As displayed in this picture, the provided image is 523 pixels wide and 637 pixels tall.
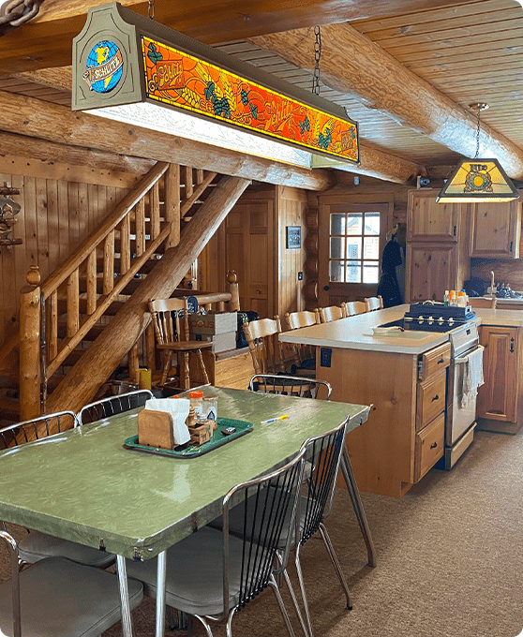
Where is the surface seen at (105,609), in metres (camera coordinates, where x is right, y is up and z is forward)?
(-0.50, -0.93, 2.09)

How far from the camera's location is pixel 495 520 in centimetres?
390

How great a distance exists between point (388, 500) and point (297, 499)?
79.9 inches

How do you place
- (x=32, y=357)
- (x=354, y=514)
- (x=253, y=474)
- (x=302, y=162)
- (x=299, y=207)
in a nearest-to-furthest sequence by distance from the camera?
(x=253, y=474) < (x=302, y=162) < (x=354, y=514) < (x=32, y=357) < (x=299, y=207)

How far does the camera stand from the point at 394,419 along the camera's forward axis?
165 inches

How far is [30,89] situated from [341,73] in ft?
8.57

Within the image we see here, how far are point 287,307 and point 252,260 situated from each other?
84 centimetres

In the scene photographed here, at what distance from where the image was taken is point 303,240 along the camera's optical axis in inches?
383

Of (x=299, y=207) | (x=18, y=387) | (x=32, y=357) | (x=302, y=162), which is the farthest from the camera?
(x=299, y=207)

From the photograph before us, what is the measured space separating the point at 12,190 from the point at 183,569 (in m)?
4.22

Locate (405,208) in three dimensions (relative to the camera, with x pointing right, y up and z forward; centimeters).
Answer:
(203, 155, 923)

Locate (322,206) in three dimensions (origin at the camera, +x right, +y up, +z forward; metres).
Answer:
(0.91, 1.66, 9.68)

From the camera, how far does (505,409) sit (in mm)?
5676

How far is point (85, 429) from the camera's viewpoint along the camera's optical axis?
2.92 metres

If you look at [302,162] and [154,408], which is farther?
[302,162]

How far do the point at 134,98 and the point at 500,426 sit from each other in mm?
4849

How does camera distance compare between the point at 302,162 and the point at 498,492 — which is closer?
the point at 302,162

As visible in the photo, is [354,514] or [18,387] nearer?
[354,514]

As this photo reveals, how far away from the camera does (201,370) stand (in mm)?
6289

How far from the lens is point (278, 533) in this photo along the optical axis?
7.54 feet

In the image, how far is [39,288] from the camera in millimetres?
4910

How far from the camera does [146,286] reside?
6.26 meters

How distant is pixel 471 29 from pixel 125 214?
3.46 m
